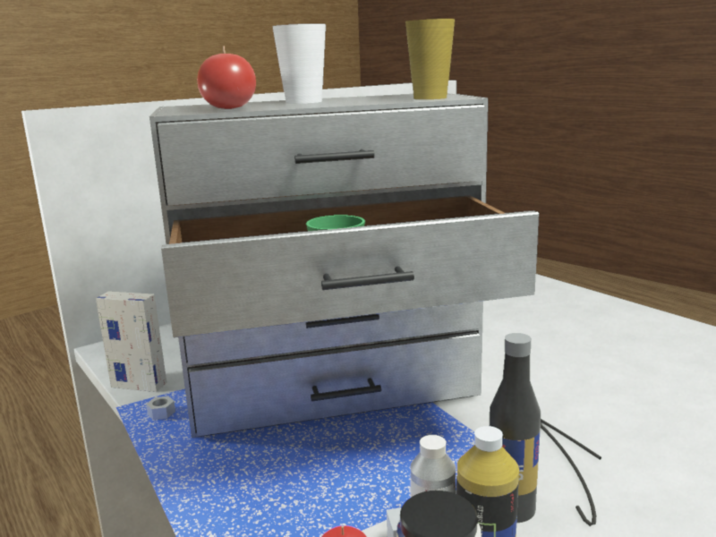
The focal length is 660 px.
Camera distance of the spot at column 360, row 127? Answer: 35.9 in or so.
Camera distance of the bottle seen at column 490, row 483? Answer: 28.1 in or so.
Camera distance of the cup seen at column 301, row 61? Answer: 38.5 in or so.
